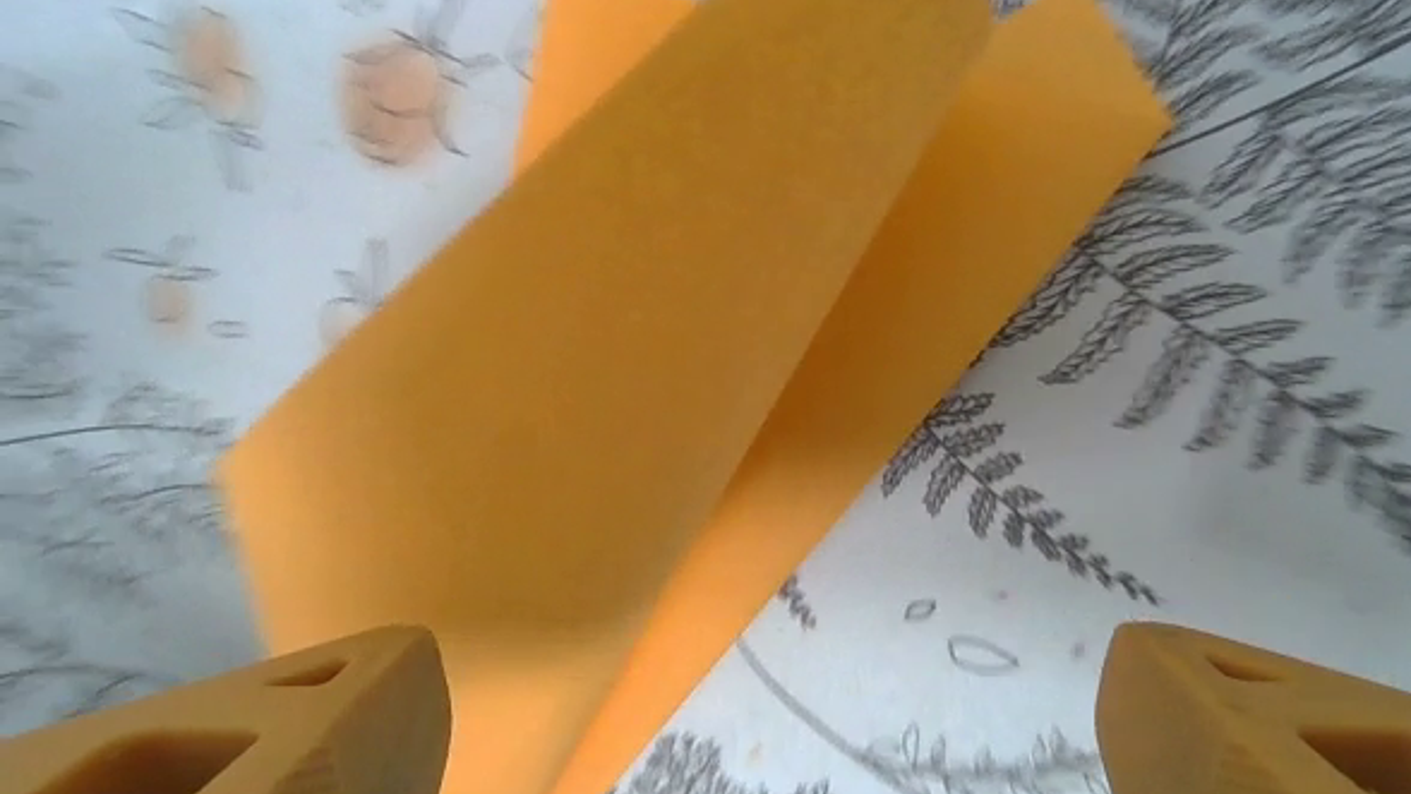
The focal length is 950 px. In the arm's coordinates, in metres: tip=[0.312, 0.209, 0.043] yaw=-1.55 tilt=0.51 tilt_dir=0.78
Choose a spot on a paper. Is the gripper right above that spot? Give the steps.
Paper: at (1052, 121)
Going straight down, the gripper lands at: (862, 567)
Offset right in the image ≈ 0.022 m
Offset up in the image ≈ 0.056 m
Image right, in the arm's axes = (cos(yaw), sin(yaw)) = (cos(-1.55), sin(-1.55)) = (0.021, -1.000)
Image up, in the arm's axes = (-sin(yaw), cos(yaw)) = (1.000, 0.021)
Move = offset right · image right + offset up · image up = 0.022 · (0.021, -1.000) + 0.056 · (1.000, 0.021) = (0.056, -0.021) m
Goal = tip + move = (0.312, 0.209) + (0.056, -0.021) = (0.368, 0.188) m
Distance to move = √(0.056² + (-0.021)²) = 0.060 m
Lined up (within 0.02 m)? 0.060 ≥ 0.02, so no
